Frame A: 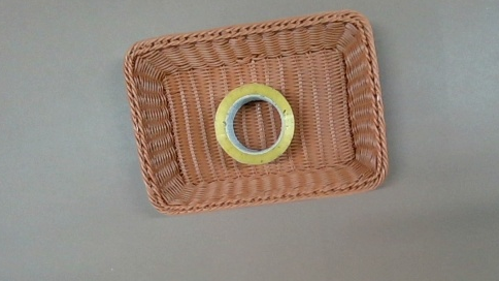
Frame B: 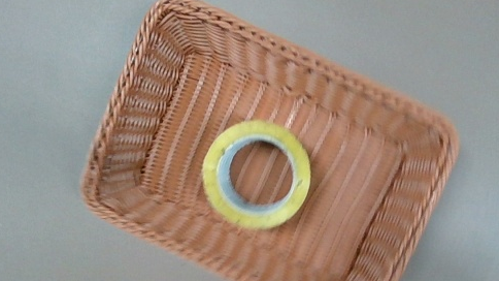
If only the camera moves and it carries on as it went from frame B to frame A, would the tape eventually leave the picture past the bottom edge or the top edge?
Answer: the top edge
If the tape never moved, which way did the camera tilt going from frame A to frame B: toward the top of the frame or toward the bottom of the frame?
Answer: toward the top of the frame
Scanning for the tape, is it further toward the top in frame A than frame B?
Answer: yes
